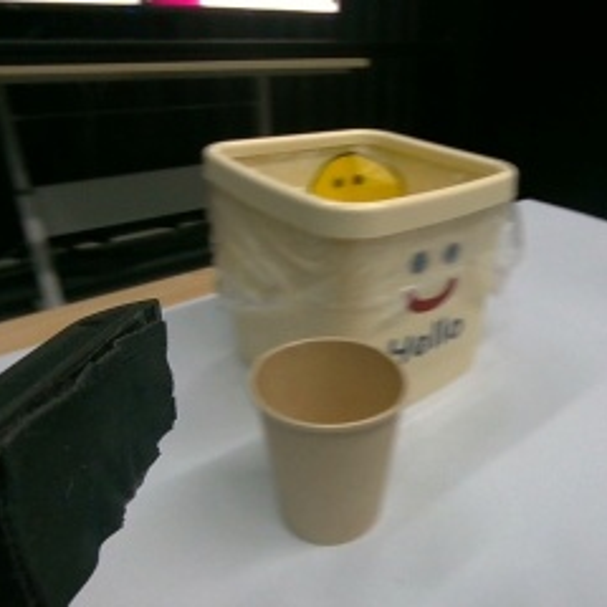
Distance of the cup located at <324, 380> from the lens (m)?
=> I'd say 0.293 meters.
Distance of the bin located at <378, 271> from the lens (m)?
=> I'd say 0.294 meters.
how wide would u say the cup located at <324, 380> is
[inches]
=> 2.3 inches or so.
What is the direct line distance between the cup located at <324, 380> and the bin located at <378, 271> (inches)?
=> 2.5 inches or so.
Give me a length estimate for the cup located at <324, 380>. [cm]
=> Looks like 9.9 centimeters.
